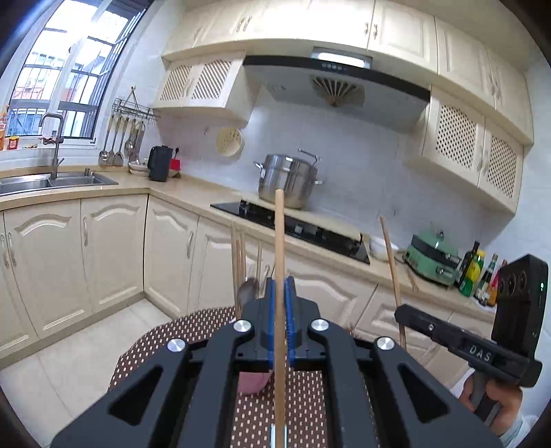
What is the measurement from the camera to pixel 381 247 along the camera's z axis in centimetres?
85.5

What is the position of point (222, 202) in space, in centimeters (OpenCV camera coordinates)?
(-28.9, -14.9, 109.0)

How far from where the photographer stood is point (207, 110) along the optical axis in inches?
46.12

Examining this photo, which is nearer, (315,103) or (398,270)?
(398,270)

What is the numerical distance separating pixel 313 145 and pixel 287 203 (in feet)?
1.600

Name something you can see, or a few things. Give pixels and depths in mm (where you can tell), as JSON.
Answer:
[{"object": "light wooden chopstick", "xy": [279, 248], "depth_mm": 140}, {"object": "sink", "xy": [51, 181]}]

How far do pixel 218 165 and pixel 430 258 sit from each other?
4.784 ft

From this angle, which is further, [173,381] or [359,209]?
[359,209]

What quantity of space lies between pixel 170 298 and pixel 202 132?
48.69 inches

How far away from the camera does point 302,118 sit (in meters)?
1.223

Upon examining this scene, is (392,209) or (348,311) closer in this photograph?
(348,311)

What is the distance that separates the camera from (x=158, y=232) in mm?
1028

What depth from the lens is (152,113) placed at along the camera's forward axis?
1271 mm

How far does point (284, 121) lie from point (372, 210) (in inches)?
31.37

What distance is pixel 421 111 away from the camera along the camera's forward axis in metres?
0.676

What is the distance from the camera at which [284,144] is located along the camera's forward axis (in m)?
1.292

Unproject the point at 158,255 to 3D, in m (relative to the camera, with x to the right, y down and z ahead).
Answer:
(-0.666, 0.142, 1.061)

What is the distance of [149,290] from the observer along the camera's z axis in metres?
1.162
